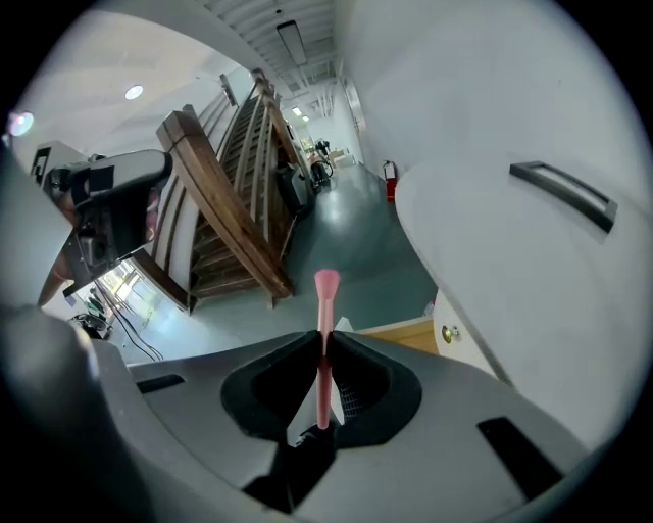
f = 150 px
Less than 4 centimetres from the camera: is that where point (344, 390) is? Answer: No
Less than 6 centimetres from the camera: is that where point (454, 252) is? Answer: No
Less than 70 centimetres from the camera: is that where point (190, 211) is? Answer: No
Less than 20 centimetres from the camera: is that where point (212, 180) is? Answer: No
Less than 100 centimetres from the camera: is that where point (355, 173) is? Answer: No
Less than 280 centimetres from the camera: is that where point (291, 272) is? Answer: Yes
